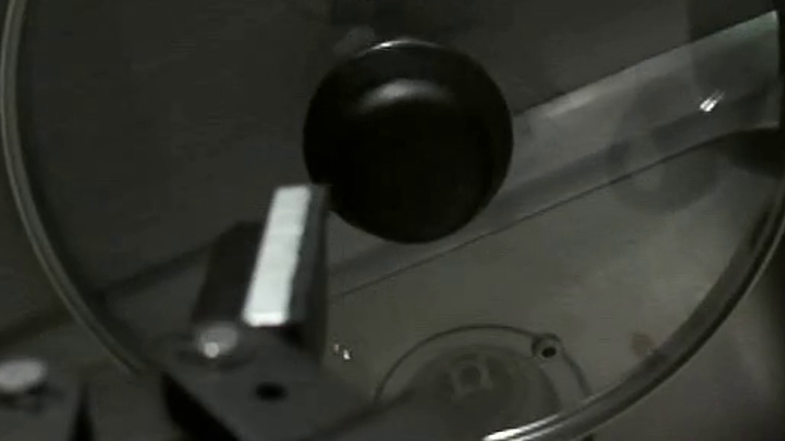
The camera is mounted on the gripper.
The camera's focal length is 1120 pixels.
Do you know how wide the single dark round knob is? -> approx. 5.5 cm
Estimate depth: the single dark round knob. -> approx. 29.1 cm
